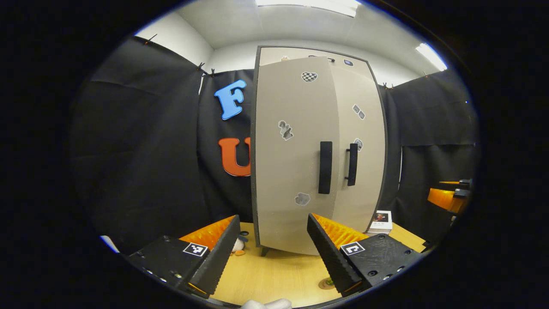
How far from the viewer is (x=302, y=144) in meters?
0.358

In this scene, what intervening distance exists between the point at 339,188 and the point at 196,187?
1.004 meters

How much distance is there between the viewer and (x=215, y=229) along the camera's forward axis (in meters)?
0.103

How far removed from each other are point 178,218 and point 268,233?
715 mm

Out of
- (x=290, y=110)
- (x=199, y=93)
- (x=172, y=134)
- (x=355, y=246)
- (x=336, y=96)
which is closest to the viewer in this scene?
(x=355, y=246)

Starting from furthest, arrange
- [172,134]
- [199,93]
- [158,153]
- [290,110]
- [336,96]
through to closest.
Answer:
[199,93] > [172,134] > [158,153] > [290,110] > [336,96]

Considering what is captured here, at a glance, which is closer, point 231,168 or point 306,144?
point 306,144

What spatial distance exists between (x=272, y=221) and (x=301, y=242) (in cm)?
13.7

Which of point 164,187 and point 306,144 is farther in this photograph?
point 164,187

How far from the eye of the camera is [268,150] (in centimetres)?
41.1

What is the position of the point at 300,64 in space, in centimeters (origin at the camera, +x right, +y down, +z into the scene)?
(8.5, -32.4, 32.9)

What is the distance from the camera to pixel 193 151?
0.915 m

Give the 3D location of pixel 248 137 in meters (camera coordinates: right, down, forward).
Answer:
(-0.189, -0.163, 1.042)

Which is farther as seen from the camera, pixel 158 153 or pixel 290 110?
pixel 158 153

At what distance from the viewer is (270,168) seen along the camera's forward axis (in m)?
0.412

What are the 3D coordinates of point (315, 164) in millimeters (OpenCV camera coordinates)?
(109, 24, 345)

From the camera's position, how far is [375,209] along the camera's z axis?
0.418 metres

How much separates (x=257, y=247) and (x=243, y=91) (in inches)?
48.94

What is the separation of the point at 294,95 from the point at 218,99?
0.909 metres

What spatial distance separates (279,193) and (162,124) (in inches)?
31.95

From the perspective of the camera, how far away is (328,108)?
31.2 centimetres

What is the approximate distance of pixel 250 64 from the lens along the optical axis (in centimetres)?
105.8

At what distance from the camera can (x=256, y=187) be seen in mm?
441
